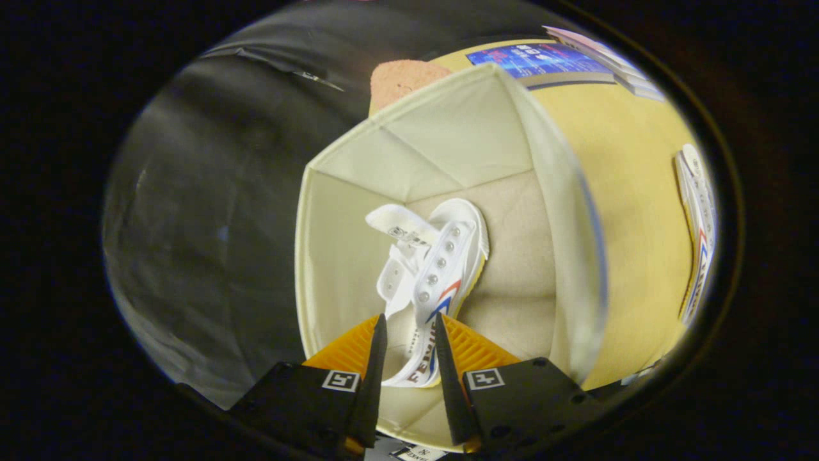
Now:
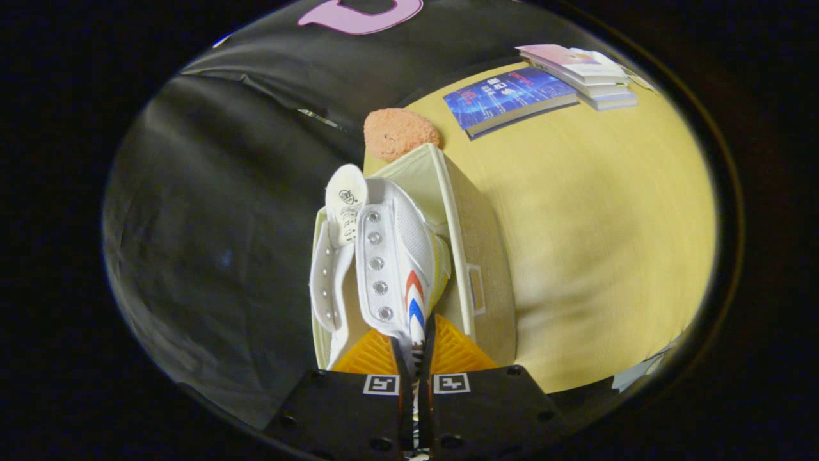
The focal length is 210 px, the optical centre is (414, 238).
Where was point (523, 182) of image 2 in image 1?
[571, 149]
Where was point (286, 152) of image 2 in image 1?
[278, 112]
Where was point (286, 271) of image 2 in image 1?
[273, 247]
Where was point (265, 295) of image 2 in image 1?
[248, 277]
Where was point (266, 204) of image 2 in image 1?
[250, 169]
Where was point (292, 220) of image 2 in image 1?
[280, 187]
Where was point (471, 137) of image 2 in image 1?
hidden
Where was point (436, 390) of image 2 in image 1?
on the gripper
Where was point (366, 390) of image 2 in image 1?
on the gripper
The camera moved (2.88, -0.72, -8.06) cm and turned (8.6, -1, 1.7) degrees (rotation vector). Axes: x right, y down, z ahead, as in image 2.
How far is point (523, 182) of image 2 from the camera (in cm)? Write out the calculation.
In image 1: (571, 149)
Lens distortion: too large to triangulate
Estimated depth ≈ 27.5 cm
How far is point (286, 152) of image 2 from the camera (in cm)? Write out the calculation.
In image 1: (278, 112)
Lens distortion: too large to triangulate
Estimated depth ≈ 48.1 cm
